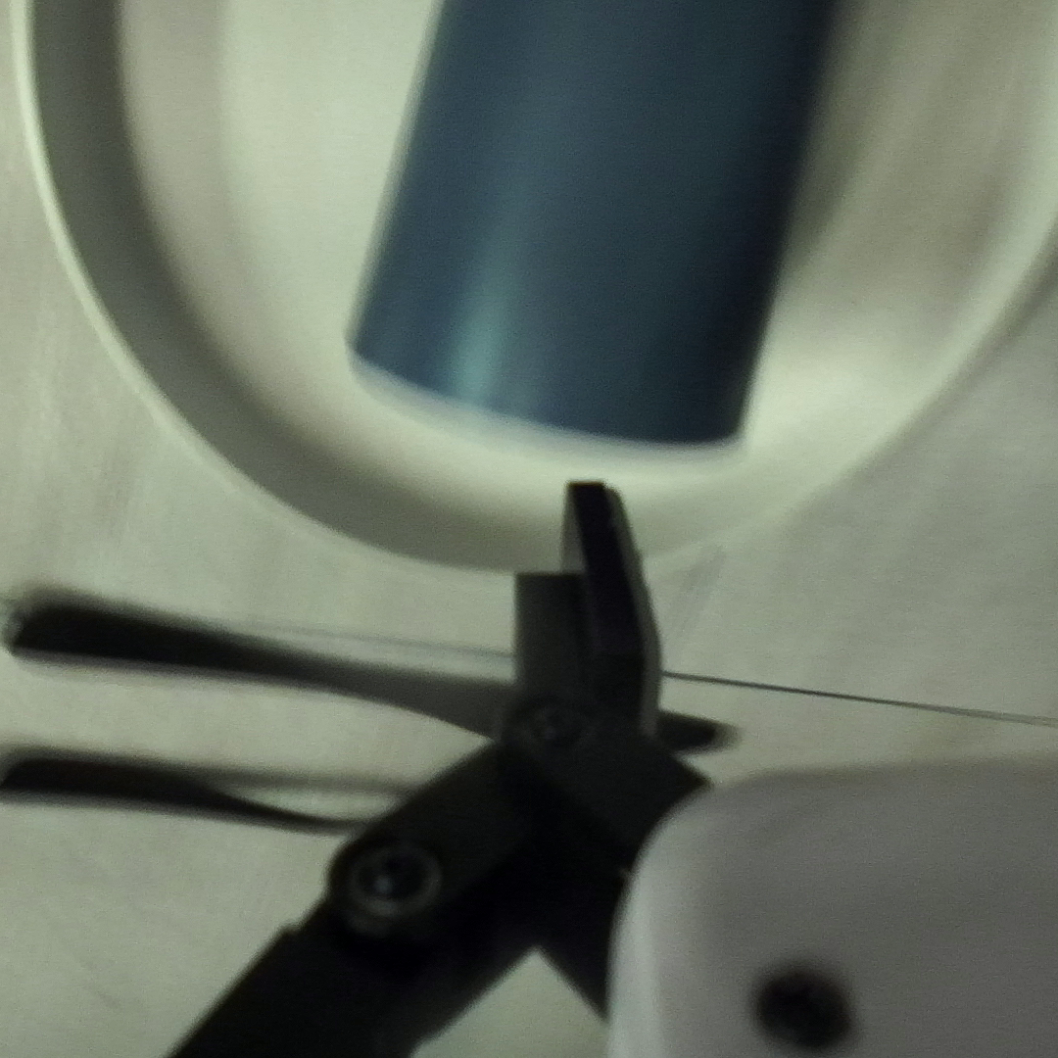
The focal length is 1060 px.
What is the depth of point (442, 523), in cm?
29.8
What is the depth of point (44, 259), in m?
0.240
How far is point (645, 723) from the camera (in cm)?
11.7
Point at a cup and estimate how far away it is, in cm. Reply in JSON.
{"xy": [588, 219], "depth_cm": 20.6}
